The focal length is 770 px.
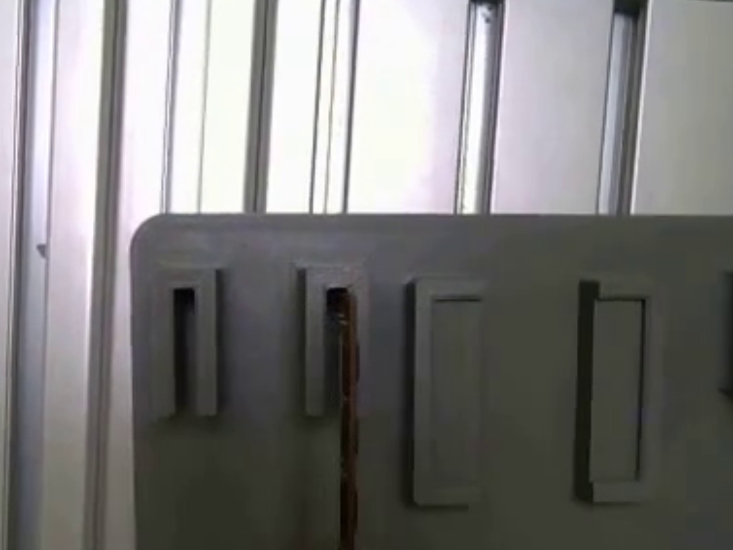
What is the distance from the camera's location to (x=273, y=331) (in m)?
0.198

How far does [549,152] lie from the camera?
0.218 m

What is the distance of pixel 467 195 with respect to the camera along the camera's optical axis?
21.5 cm

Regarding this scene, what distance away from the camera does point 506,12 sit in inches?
8.58

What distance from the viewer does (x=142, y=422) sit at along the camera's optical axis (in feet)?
0.634

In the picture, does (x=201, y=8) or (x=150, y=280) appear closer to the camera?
(x=150, y=280)

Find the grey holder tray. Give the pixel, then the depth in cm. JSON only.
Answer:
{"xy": [242, 463], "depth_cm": 19.6}

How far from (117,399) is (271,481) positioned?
47mm

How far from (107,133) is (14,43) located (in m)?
0.034

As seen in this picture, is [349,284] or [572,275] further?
[572,275]

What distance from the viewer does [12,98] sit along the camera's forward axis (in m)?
0.199

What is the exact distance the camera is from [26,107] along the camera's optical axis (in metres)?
0.201

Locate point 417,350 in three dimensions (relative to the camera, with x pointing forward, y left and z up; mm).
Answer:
(195, -12, -19)

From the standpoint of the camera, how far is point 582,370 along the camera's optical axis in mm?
208

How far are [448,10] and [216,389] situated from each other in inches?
4.63

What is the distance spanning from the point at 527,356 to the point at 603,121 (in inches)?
2.66

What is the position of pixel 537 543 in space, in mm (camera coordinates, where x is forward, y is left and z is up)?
(208, -46, -73)
